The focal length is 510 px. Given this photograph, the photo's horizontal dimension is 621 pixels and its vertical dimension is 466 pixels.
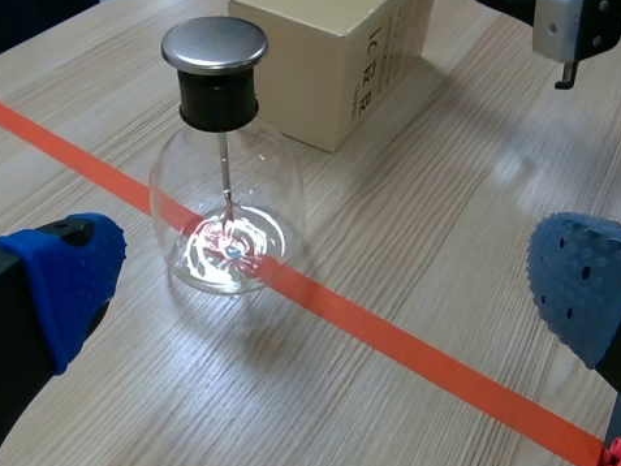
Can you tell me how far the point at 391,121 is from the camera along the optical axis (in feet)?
1.437

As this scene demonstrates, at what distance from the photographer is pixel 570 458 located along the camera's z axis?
0.267 meters

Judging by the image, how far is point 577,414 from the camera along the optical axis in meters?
0.281

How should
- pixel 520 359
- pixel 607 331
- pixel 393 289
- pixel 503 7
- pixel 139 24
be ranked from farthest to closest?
pixel 139 24
pixel 503 7
pixel 393 289
pixel 520 359
pixel 607 331

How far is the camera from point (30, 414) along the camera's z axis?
27.1 cm

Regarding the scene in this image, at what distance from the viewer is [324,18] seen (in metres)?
0.345

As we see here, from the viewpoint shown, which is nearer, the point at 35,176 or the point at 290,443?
the point at 290,443

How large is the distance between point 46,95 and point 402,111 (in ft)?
1.064

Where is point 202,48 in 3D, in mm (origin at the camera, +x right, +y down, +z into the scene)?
(-49, -83, 226)

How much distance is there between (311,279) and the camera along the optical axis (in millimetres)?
333

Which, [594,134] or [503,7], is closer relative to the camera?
[503,7]

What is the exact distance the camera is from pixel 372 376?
0.292m

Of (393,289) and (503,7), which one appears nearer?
(393,289)

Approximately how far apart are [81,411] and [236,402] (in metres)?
0.084

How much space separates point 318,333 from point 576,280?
8.78 inches

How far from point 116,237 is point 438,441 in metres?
0.223

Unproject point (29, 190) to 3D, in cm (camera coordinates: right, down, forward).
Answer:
(-21.4, -3.2, 37.7)

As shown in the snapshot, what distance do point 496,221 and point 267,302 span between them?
173mm

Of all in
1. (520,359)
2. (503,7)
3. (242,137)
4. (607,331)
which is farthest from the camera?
(503,7)

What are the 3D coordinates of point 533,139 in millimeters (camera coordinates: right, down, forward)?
(182, -77, 425)

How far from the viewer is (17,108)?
44.1cm

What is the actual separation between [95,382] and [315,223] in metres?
0.173

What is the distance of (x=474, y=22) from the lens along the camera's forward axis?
0.548 m
